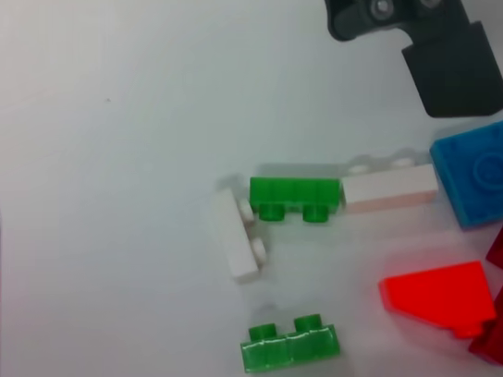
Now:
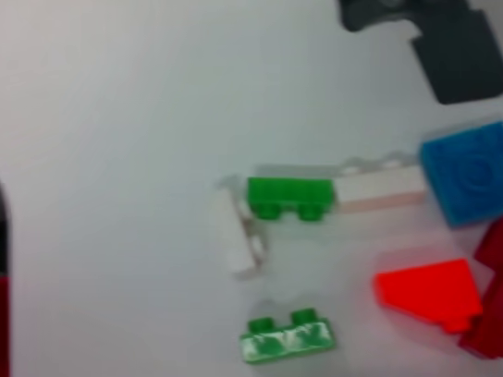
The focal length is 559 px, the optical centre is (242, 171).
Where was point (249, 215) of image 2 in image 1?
[251, 217]
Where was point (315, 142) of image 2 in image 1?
[320, 139]
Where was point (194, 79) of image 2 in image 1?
[193, 73]
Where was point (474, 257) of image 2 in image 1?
[488, 259]
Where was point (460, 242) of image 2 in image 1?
[473, 244]
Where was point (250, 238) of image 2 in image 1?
[252, 241]
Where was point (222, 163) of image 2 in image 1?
[222, 160]
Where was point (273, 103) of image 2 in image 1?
[275, 97]
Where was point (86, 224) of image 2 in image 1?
[80, 224]
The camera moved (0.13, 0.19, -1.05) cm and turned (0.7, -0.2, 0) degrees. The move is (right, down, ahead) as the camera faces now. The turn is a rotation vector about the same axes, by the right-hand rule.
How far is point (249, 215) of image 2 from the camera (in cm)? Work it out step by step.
Same point in image 1: (251, 217)
Lens distortion: small
With the camera's turn undone = (251, 217) rotated by (-0.7, 0.2, 0) degrees = (253, 224)
Shift in y = 224 - 215 = 9 px, too small to triangulate
Estimated depth: about 21.1 cm
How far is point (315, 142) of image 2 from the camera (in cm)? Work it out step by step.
Same point in image 1: (320, 139)
Lens distortion: small
With the camera's turn undone = (320, 139) rotated by (-0.7, 0.2, 0) degrees = (322, 146)
Shift in x = 322 - 315 = 7 px, too small to triangulate
Estimated depth: about 22.6 cm
